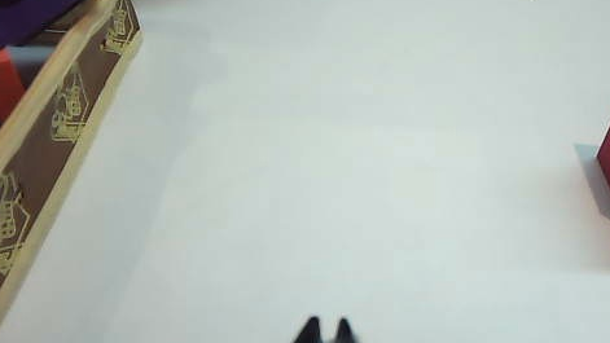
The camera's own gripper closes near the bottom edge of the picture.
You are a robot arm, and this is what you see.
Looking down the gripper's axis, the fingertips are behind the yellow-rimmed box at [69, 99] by 0.174 m.
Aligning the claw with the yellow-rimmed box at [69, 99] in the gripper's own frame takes 0.137 m to the left and 0.050 m down.
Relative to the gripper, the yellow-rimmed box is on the left.
